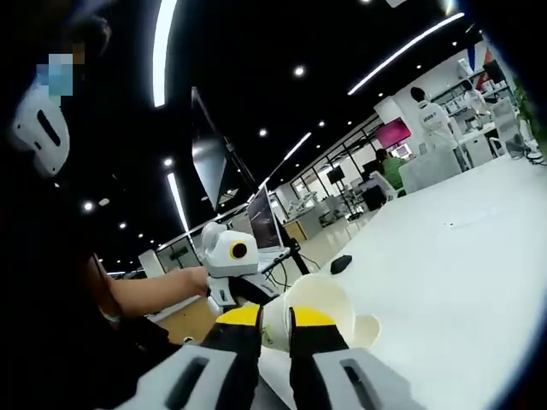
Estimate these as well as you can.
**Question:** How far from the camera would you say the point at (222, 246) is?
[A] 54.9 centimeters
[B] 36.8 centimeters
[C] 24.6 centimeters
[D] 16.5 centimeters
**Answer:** [C] 24.6 centimeters

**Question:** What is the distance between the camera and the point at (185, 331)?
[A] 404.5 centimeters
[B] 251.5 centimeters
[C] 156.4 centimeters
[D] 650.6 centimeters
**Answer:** [C] 156.4 centimeters

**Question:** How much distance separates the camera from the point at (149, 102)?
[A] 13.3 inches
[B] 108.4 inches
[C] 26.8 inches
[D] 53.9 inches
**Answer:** [D] 53.9 inches

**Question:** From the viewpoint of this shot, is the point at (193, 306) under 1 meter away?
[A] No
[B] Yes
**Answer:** [A] No

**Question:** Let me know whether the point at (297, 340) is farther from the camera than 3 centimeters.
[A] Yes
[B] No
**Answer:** [A] Yes

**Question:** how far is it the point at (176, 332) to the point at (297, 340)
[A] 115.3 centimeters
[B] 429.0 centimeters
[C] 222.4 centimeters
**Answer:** [C] 222.4 centimeters

